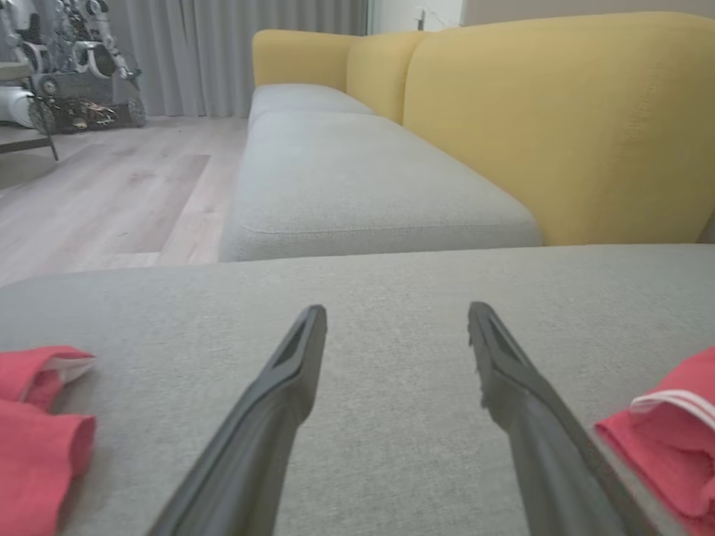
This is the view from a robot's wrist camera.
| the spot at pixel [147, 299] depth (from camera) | 328 mm |
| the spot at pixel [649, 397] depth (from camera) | 178 mm |
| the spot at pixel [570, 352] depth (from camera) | 254 mm |
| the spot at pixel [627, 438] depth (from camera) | 187 mm |
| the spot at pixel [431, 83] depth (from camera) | 1219 mm |
